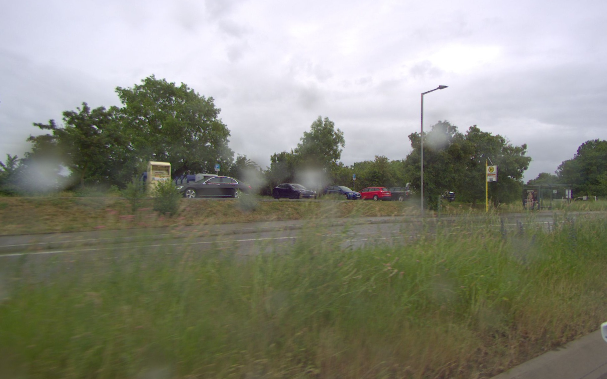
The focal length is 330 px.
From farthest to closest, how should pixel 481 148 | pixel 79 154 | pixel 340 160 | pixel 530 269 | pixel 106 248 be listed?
pixel 340 160 > pixel 481 148 > pixel 79 154 > pixel 106 248 > pixel 530 269

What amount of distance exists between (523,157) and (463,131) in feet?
18.2

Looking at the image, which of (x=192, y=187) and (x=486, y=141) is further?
(x=486, y=141)

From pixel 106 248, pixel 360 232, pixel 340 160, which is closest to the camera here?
pixel 360 232

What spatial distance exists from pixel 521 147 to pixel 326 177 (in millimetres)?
19377

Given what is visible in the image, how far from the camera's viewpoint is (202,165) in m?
33.1

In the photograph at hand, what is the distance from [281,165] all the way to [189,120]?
10332 millimetres

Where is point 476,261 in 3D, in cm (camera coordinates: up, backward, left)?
(-80, -376, -198)

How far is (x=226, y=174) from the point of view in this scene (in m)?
32.4

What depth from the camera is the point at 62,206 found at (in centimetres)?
1152

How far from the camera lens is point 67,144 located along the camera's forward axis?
17.6 meters

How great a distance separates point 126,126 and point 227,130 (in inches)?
342

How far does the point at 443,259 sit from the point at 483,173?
25.6 m

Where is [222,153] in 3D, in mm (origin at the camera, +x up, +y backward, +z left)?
(3140, -29749, 7412)

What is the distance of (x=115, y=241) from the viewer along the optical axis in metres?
9.03

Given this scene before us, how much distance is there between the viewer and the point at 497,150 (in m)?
28.6

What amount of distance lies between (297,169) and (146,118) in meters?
14.7

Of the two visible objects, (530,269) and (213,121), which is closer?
(530,269)

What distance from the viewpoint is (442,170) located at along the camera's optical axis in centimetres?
2420

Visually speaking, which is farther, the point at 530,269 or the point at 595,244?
the point at 595,244

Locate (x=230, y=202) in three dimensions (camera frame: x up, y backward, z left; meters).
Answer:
(-0.59, -15.88, 3.56)

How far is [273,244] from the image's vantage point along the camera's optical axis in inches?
141

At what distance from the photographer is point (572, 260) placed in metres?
5.51
